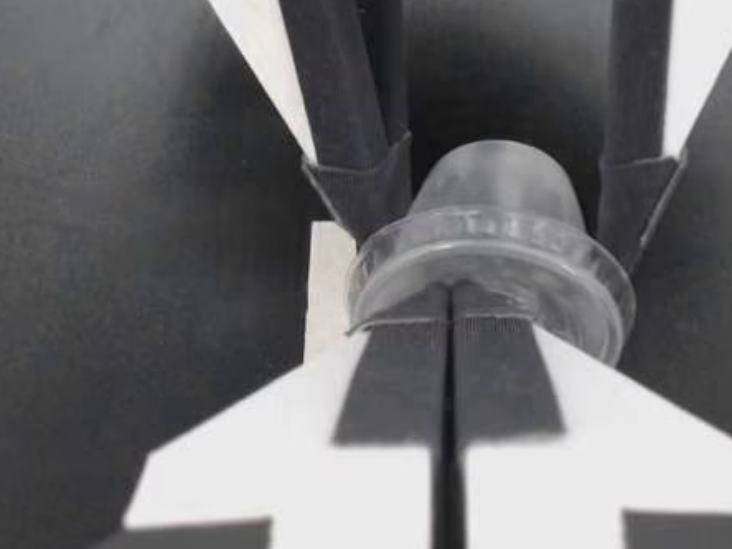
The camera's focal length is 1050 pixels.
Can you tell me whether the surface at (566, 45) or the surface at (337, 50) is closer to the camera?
It's the surface at (337, 50).
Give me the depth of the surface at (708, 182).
About 20.0 centimetres from the camera.
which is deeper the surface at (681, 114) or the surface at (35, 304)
The surface at (35, 304) is deeper.
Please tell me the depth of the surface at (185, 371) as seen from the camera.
It's about 19.2 centimetres away.
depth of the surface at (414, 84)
I'd say 21.2 centimetres.
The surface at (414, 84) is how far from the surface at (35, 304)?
~8.4 centimetres
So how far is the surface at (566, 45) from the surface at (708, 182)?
It's about 4.1 centimetres.
